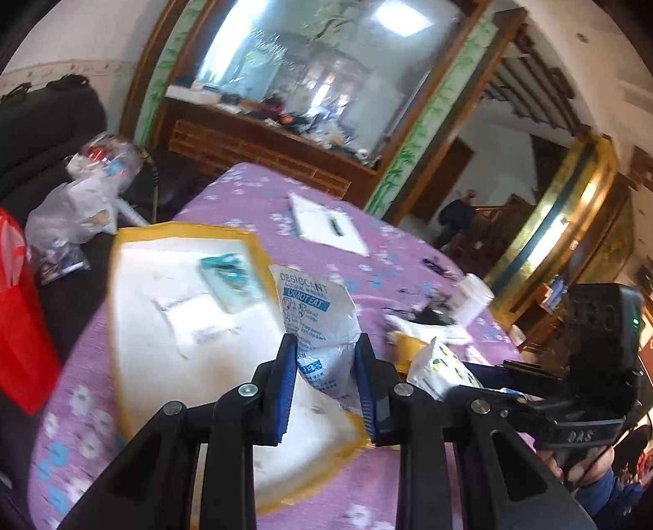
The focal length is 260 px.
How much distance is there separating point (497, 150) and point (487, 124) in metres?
0.557

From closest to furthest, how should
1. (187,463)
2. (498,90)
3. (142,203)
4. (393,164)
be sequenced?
(187,463) < (142,203) < (393,164) < (498,90)

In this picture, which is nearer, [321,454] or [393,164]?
[321,454]

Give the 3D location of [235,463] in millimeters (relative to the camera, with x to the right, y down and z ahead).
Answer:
(-23, 49, 46)

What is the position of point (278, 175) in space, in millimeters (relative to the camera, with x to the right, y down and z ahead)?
(-144, -272, 732)

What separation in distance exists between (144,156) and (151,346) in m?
1.108

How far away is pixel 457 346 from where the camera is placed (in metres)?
0.459

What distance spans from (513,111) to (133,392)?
4891 mm

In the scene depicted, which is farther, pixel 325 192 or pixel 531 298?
pixel 531 298

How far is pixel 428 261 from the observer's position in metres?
0.772

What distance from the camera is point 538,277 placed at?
1.826 m

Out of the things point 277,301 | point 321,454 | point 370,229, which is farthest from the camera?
point 370,229

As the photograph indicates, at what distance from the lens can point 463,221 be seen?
3.056 meters

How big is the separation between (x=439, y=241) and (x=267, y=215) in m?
3.421

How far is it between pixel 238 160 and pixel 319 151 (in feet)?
1.304

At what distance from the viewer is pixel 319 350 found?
0.365 ft

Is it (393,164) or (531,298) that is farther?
(531,298)

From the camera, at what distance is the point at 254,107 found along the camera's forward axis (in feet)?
3.606

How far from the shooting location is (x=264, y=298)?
0.303 meters

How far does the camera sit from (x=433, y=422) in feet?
0.195

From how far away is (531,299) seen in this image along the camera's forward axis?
198.2 cm

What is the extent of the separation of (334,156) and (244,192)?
79.8 centimetres

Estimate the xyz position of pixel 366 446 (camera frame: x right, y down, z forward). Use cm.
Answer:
(3.5, 15.4, 17.6)
